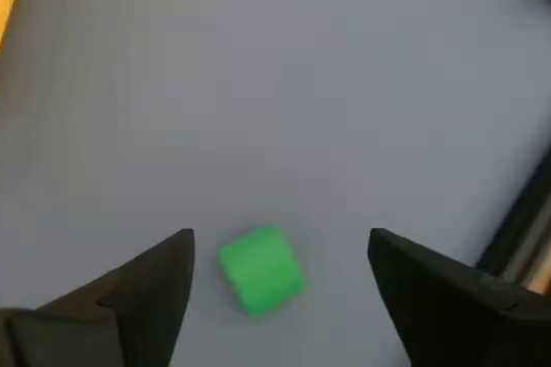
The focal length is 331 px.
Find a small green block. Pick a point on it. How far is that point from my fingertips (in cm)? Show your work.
Where the fingertips would meet: at (282, 240), depth ≈ 10.9 cm
Small green block: at (261, 270), depth ≈ 14.5 cm
Ahead = object depth − fingertip depth = 14.5 − 10.9 = 3.6 cm
Right of the fingertips ≈ -0.6 cm
Down from the fingertips ≈ 1.9 cm
Distance = √(ahead² + right² + down²) = √(3.6² + (-0.6)² + 1.9²) = 4.1 cm
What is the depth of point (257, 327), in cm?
16.3
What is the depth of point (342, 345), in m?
0.172
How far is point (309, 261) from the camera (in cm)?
17.1
